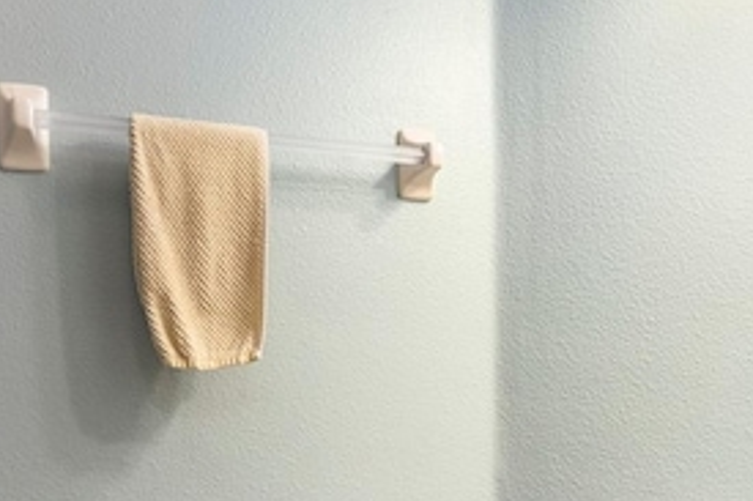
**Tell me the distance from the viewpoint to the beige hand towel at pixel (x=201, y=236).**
104 cm.

